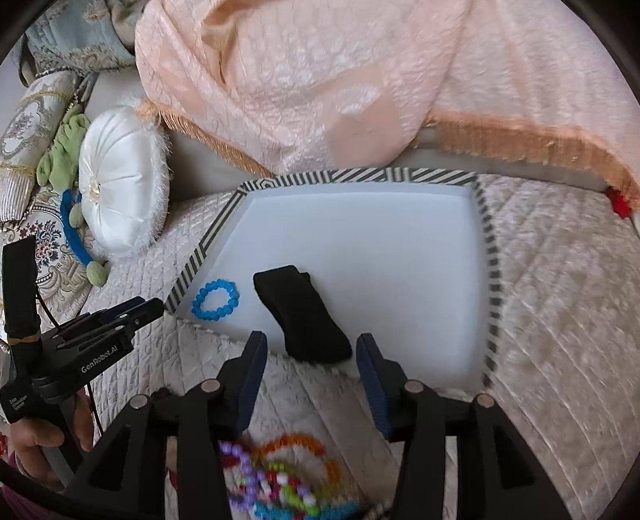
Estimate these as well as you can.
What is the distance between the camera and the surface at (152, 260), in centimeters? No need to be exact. Approx. 41 cm.
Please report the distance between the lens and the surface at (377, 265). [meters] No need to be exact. Approx. 0.24 m.
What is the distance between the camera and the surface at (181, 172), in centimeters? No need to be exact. Approx. 49 cm.
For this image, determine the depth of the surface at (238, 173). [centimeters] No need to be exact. Approx. 46 cm.
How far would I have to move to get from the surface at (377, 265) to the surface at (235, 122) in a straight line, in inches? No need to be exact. Approx. 11 in.
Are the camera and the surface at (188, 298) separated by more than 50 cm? Nope.
